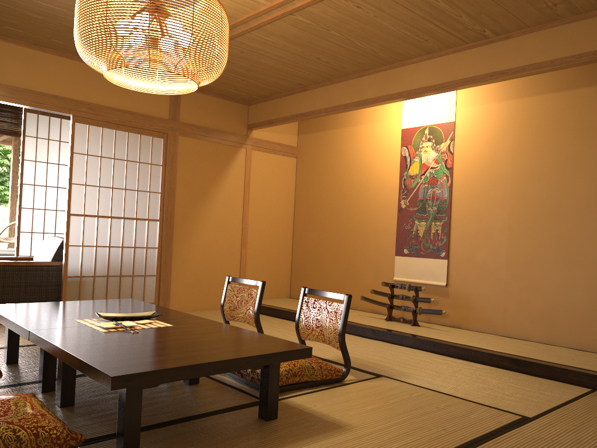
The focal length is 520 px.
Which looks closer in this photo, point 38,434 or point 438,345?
point 38,434

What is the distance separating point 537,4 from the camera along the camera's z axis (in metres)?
3.41

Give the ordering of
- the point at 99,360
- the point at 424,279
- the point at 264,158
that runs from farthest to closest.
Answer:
the point at 264,158 → the point at 424,279 → the point at 99,360

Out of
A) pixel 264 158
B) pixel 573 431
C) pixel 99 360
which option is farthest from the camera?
pixel 264 158

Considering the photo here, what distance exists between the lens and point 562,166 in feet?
14.3

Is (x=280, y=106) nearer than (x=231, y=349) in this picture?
No

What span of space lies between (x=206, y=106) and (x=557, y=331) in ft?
13.9

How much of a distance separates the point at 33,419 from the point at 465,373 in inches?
108

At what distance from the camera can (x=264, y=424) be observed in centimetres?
242

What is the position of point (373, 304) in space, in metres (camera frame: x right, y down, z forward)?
(0.84, 0.78, 5.78)

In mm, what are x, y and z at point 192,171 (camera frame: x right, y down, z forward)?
(-1188, -704, 5771)

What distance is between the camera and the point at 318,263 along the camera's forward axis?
6446mm

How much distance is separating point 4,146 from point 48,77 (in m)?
15.4

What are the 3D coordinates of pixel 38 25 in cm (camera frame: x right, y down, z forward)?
(-211, -169, 419)

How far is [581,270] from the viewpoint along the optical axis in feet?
13.8

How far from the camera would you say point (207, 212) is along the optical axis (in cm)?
592

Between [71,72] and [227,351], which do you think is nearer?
[227,351]

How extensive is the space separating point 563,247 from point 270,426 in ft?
10.3

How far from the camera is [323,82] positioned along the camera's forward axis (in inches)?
210

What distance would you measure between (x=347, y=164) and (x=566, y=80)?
250cm

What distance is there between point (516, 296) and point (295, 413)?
2818 mm

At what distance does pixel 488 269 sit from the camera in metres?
4.81

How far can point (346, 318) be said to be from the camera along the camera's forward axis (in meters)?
3.22
